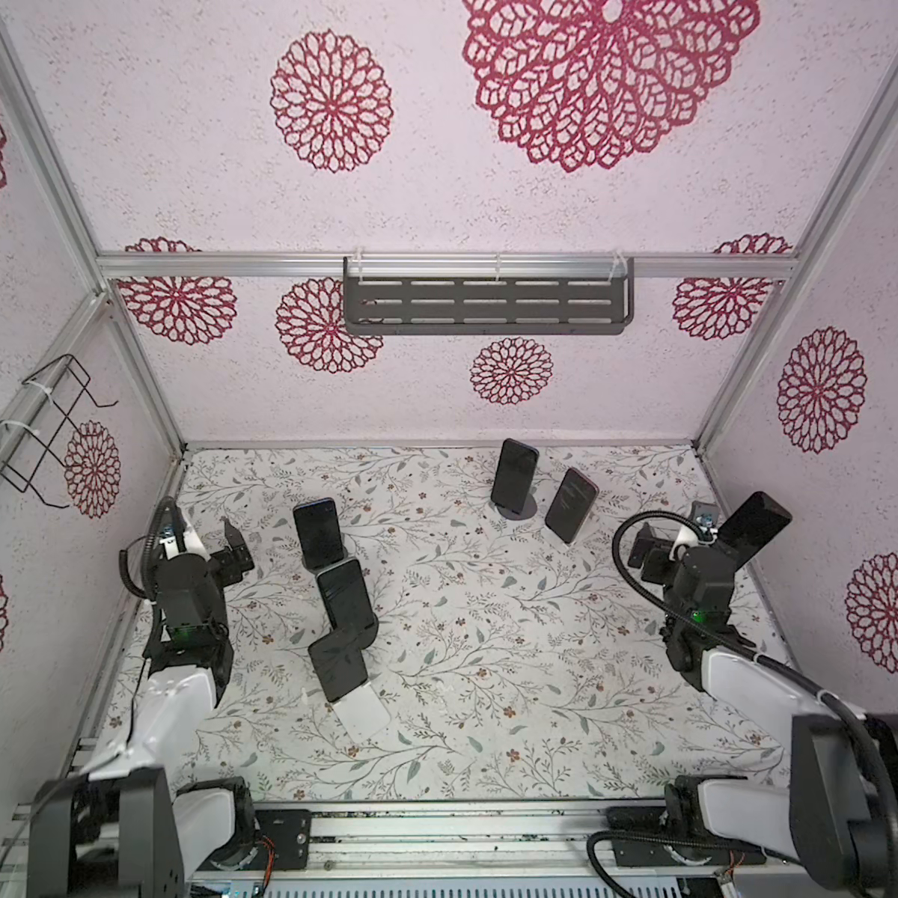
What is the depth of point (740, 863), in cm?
73.5
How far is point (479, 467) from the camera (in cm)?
120.5
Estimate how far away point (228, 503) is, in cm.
114.1
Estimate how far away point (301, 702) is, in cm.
87.9
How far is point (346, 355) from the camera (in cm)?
111.4
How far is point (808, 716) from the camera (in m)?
0.48
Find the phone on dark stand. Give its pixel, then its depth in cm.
(347, 579), 83.4 cm
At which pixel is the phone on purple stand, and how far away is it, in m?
(317, 537), 0.946 m
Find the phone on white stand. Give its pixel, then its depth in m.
(341, 665), 0.949 m
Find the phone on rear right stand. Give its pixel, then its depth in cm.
(576, 492), 98.5 cm
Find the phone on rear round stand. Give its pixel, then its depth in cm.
(515, 466), 103.1 cm
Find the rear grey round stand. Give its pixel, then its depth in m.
(528, 508), 1.149 m
